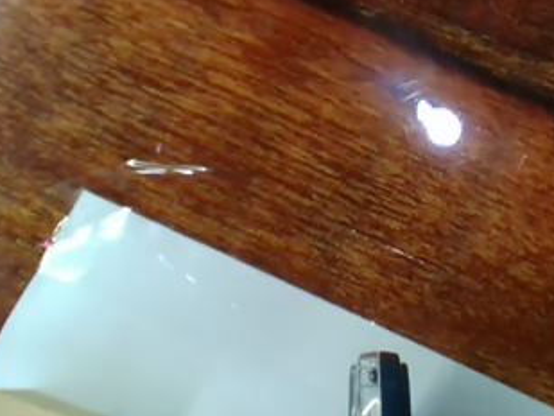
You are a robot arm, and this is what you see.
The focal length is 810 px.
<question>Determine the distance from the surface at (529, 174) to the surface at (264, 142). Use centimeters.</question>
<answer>9.9</answer>
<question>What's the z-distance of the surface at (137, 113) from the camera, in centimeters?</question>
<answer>31.1</answer>
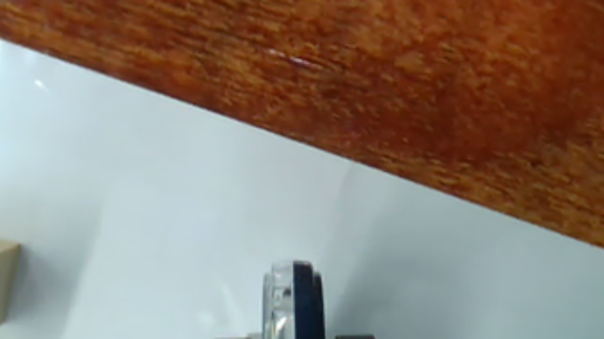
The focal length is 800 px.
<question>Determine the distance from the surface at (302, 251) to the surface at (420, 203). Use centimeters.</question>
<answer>4.5</answer>
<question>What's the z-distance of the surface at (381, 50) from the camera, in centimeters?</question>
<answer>27.9</answer>
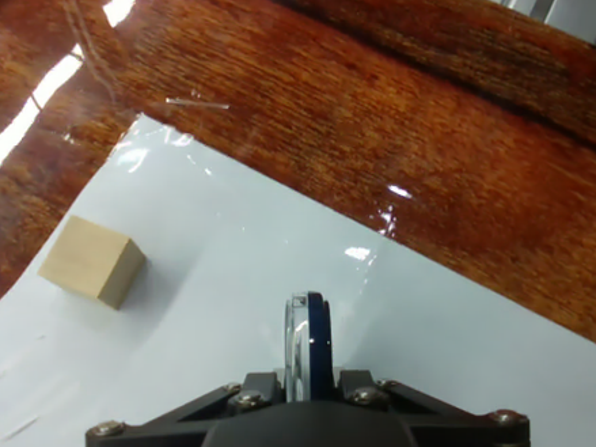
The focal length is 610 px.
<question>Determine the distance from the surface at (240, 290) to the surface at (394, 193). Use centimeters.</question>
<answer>9.3</answer>
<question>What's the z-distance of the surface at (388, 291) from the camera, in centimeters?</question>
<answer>29.9</answer>
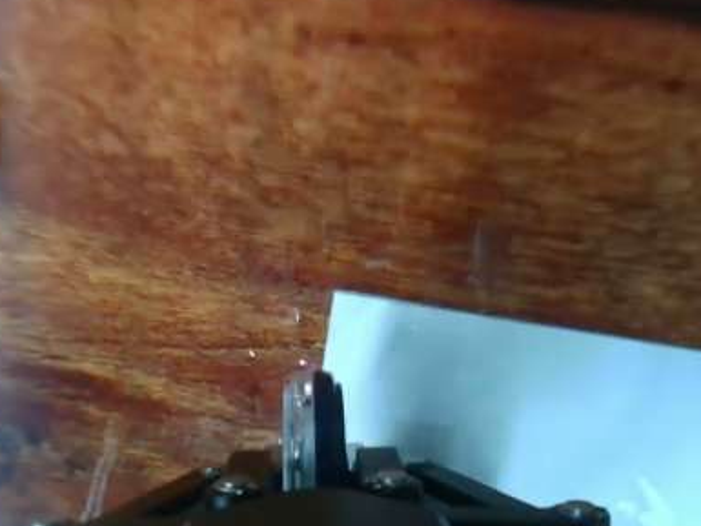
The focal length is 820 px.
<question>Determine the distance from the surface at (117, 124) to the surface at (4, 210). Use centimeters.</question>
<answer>5.3</answer>
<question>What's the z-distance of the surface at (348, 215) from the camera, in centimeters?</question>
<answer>26.1</answer>
